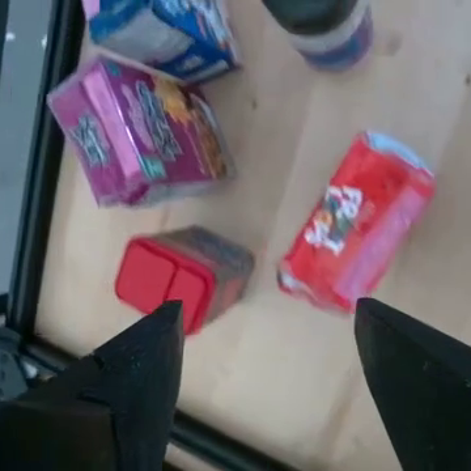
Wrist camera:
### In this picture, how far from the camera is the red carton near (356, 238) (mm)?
163 millimetres

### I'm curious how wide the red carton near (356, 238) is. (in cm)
3.5 centimetres

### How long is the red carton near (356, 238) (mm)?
72 millimetres

